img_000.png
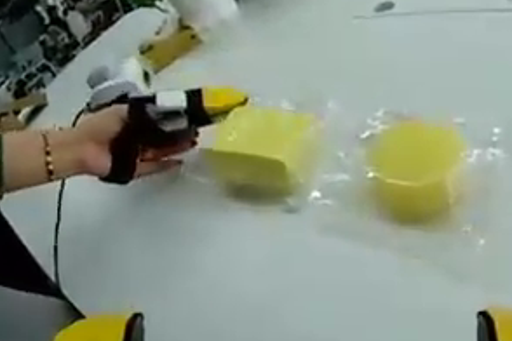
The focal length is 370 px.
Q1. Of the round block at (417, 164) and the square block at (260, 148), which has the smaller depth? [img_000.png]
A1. The round block

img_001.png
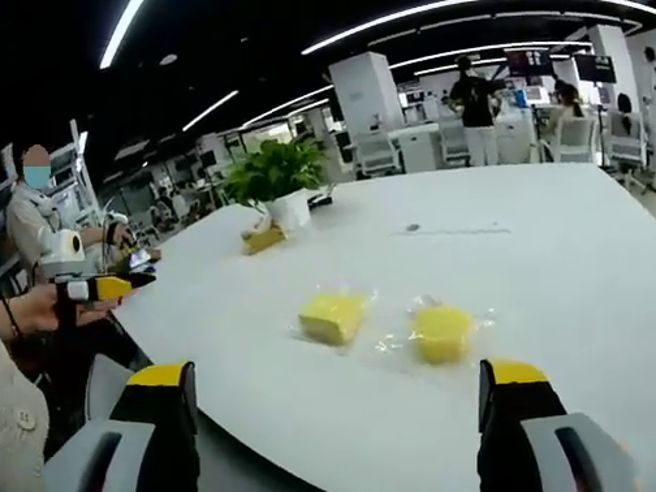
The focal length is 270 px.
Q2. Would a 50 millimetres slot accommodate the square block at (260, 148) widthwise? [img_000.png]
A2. No

